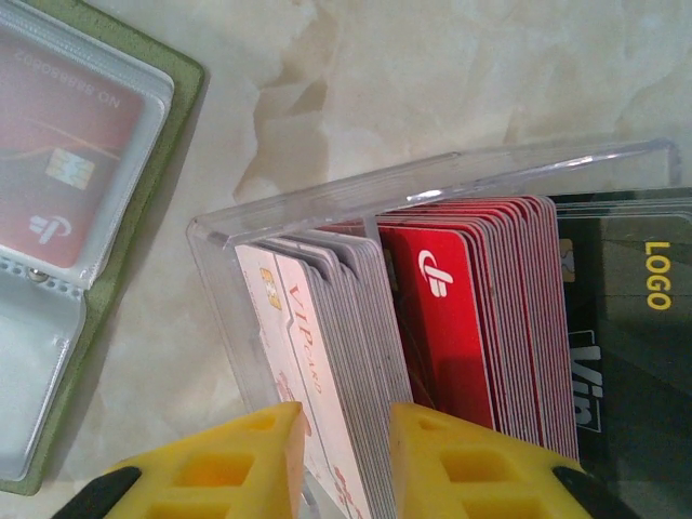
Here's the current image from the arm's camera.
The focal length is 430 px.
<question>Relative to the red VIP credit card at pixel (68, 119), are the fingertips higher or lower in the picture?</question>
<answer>lower</answer>
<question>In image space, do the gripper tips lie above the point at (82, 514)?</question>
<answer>yes</answer>
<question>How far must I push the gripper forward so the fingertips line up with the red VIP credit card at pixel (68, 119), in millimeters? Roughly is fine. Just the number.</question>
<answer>53</answer>
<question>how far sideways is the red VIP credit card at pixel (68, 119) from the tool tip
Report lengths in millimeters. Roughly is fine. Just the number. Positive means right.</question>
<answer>-77</answer>
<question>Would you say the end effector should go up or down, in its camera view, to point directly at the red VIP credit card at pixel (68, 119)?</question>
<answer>up</answer>
